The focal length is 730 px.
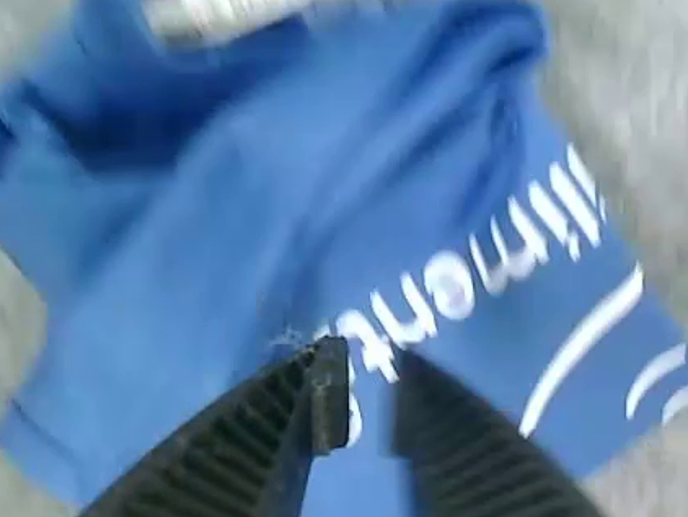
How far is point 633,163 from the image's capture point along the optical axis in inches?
7.19

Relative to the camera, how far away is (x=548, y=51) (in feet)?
0.572

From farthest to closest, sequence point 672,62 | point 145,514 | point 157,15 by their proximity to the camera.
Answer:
point 672,62 > point 157,15 > point 145,514

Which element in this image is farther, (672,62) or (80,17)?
(672,62)

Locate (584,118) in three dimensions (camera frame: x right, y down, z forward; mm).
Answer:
(60, -35, 179)

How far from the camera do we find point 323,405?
0.122m

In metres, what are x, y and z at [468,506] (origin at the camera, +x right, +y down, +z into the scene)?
(0.016, 0.031, 0.092)

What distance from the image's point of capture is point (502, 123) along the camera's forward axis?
16.4cm

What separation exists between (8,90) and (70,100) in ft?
0.051

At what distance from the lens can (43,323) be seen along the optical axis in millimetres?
202

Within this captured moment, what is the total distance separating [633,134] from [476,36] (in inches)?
2.17

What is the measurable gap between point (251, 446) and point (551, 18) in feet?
0.407

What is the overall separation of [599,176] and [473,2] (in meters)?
0.060

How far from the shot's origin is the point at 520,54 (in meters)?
0.159

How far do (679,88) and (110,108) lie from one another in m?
0.134

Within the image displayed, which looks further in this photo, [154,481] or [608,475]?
[608,475]

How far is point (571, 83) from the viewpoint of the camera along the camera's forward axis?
177mm

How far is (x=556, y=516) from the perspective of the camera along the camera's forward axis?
8.9 cm

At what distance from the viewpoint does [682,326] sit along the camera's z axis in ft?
0.645

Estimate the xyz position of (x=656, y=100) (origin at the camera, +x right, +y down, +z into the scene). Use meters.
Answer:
(0.078, -0.039, 0.178)

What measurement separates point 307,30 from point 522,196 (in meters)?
0.062

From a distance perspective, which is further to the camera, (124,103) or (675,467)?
(675,467)

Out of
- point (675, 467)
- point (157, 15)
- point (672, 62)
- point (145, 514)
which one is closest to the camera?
point (145, 514)
